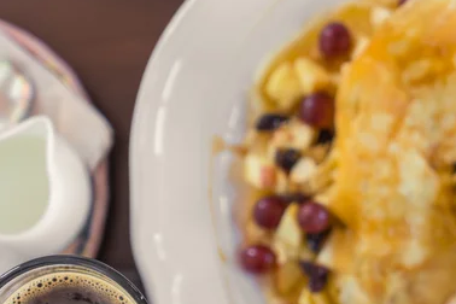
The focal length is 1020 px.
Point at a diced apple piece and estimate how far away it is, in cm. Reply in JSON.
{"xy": [285, 87], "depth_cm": 41.3}
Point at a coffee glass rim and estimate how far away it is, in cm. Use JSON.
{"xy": [13, 276], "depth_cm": 36.9}
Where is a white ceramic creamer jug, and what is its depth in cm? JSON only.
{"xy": [17, 198], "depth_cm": 40.3}
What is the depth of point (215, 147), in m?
0.41
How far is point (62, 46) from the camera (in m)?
0.42
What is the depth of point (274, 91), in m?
0.41
